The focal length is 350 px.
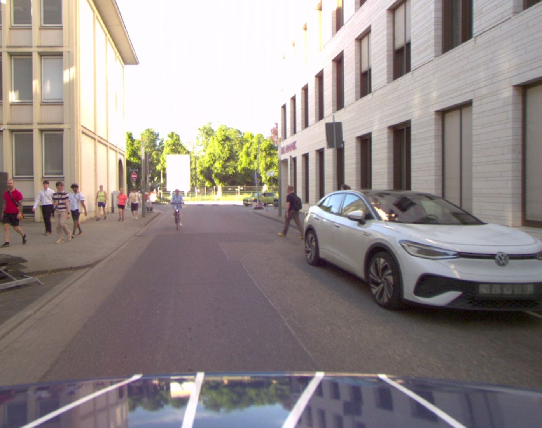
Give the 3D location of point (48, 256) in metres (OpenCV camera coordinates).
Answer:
(-5.65, 1.09, 8.08)

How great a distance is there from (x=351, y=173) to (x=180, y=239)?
8.01 metres

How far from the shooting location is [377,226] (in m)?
5.47

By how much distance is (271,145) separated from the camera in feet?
173

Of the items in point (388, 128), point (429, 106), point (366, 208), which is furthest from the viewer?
point (388, 128)

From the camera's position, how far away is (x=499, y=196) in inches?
355

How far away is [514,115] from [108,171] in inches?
719

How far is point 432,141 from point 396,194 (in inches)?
106

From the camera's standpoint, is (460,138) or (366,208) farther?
(460,138)

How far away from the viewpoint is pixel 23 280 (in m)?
5.73

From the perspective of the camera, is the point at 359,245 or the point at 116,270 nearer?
the point at 359,245

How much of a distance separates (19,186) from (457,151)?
15871 mm

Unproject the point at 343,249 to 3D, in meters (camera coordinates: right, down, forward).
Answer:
(1.08, 0.56, 6.10)

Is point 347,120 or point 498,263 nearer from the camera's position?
point 498,263

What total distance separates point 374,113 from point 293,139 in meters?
10.4

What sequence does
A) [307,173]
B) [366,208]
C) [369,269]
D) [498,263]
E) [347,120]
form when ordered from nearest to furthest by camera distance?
1. [498,263]
2. [369,269]
3. [366,208]
4. [347,120]
5. [307,173]

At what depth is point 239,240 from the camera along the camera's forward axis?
11943 millimetres

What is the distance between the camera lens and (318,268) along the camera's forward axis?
7.39 meters

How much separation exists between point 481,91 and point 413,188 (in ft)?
11.0

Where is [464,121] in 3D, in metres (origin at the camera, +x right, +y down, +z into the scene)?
(4.78, -2.42, 10.19)

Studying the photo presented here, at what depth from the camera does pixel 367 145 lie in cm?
1546

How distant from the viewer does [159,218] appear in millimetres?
20886

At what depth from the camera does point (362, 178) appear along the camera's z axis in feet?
51.3
